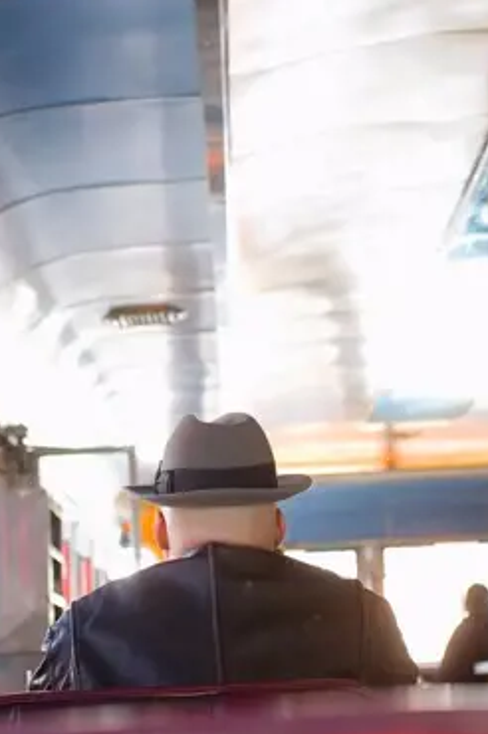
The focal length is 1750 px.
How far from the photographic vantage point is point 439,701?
914 millimetres

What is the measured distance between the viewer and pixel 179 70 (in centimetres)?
516

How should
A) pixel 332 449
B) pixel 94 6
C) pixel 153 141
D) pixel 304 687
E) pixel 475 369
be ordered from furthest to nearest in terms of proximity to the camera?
pixel 332 449 → pixel 475 369 → pixel 153 141 → pixel 94 6 → pixel 304 687

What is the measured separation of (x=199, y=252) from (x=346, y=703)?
6.57 metres

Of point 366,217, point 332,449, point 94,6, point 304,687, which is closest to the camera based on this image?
point 304,687

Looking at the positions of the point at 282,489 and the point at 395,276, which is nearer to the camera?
the point at 282,489

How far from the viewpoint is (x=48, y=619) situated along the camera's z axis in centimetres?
791

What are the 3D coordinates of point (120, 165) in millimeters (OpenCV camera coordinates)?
(-434, -705, 6111)

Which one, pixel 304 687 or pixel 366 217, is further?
pixel 366 217

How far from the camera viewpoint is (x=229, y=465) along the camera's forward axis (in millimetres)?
3011

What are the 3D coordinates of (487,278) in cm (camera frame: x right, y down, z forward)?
(112, -41, 812)

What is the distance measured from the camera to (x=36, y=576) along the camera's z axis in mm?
7842

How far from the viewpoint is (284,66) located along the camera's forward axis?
5260mm

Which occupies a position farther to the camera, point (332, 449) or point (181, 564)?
point (332, 449)

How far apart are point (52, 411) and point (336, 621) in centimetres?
744

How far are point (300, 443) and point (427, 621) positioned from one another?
2.20 metres

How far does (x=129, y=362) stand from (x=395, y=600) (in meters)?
5.80

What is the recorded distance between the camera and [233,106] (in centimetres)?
553

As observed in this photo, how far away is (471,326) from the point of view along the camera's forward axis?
9.22m

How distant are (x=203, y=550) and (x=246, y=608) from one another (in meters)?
0.12

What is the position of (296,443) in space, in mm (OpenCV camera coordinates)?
(407, 592, 13632)

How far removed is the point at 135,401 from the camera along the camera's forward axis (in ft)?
36.4

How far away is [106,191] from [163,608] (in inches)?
155
